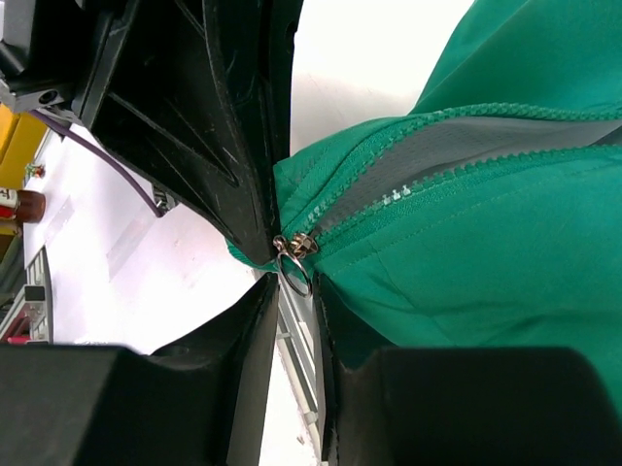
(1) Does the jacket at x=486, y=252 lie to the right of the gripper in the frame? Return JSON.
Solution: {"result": true}
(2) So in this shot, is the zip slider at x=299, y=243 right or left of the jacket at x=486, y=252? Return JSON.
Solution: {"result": "left"}
